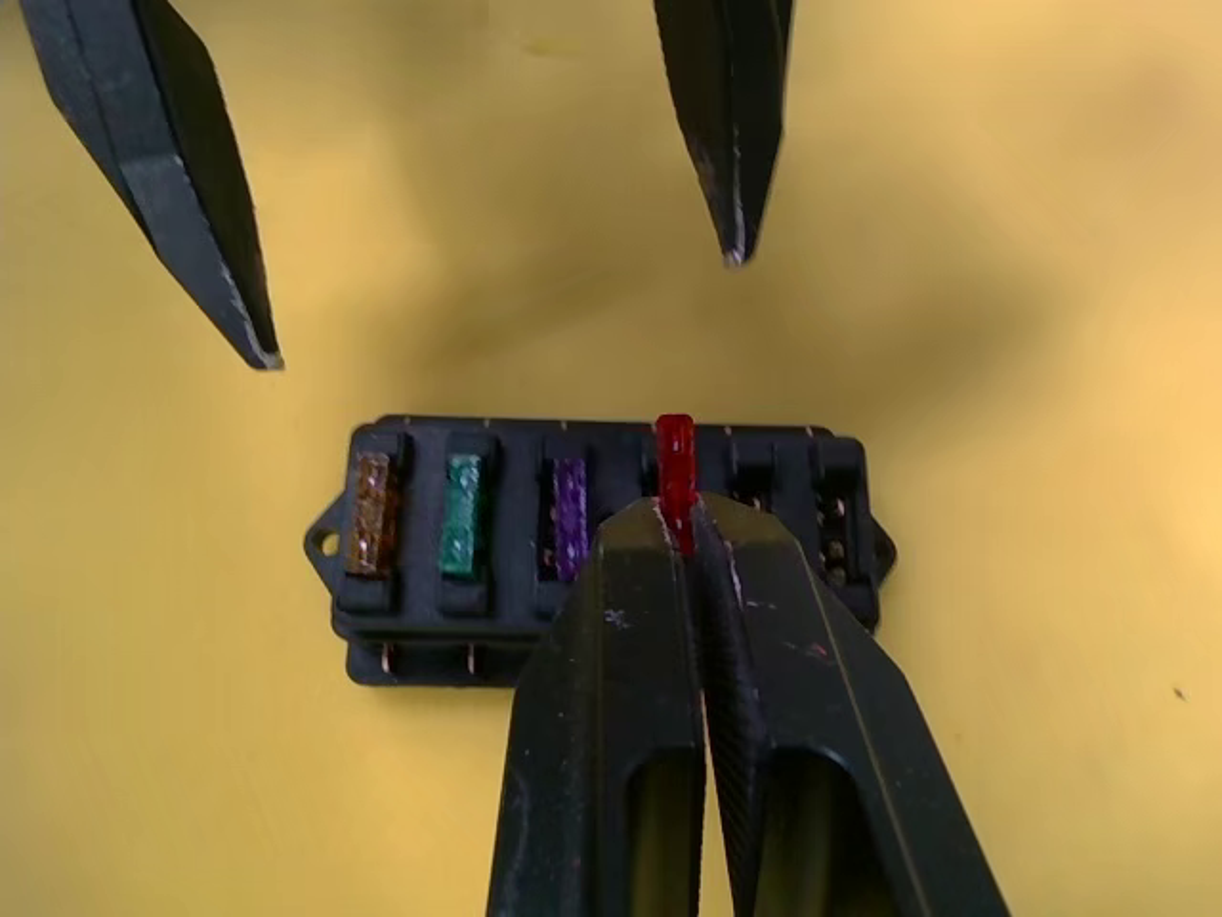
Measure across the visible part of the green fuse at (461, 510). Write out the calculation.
Physical size ≈ 2.1 cm
Edges: (457, 577), (466, 455)
Apparent size = sqrt((466 - 457)^2 + (577 - 455)^2) = 122 px
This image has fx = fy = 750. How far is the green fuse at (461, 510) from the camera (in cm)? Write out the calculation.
Distance from the camera = focal length * physical size / apparent size = 750 * 2.1 / 122 = 12.9 cm
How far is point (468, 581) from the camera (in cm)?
12.3
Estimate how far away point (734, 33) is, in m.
0.105
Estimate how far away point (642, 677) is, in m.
0.062
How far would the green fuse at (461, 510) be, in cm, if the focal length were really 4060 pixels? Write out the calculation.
Distance from the camera = focal length * physical size / apparent size = 4060 * 2.1 / 122 = 69.9 cm
